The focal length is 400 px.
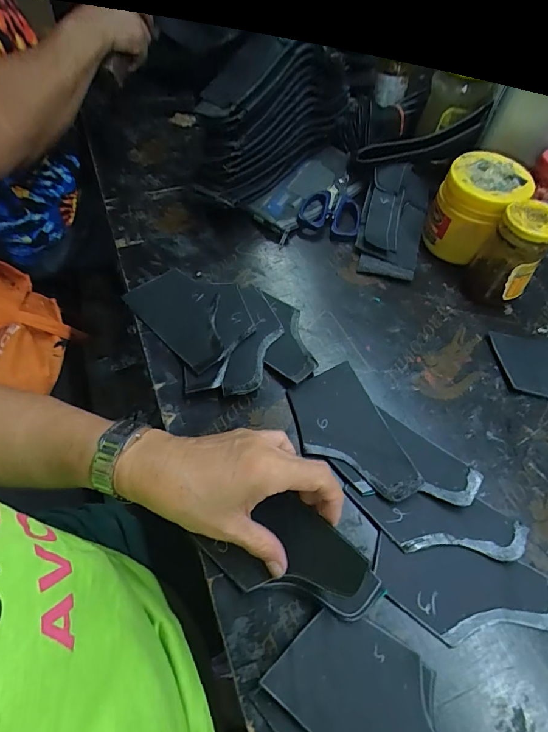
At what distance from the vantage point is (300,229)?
1.721 feet

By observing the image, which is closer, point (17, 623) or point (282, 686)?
point (17, 623)

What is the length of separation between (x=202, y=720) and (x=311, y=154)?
24.68 inches

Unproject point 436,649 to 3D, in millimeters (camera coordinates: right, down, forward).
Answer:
(117, 205, 285)

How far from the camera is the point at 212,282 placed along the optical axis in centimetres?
45.9

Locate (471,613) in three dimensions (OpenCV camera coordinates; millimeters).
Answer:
(147, 185, 296)

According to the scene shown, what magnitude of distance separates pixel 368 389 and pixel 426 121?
409 mm

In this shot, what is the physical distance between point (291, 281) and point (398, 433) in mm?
219

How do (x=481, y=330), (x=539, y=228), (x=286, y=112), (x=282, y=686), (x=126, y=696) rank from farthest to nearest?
(x=286, y=112), (x=481, y=330), (x=539, y=228), (x=282, y=686), (x=126, y=696)

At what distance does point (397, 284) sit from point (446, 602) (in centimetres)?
33.0

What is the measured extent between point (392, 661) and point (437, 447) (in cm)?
17.0

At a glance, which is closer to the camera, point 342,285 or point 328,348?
point 328,348

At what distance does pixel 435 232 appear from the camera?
1.583ft

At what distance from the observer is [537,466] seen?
1.189 ft

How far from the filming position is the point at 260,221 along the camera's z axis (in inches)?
20.61

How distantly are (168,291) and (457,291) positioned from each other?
0.340 metres

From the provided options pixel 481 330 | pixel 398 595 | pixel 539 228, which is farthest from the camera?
pixel 481 330

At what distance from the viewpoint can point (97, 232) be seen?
0.711 metres

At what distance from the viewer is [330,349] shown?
0.423 m

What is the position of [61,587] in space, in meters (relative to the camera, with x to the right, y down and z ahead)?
(-0.114, 0.119, 0.210)

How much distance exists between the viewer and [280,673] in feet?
0.867

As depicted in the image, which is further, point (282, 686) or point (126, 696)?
point (282, 686)

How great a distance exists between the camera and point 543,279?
1.616 feet
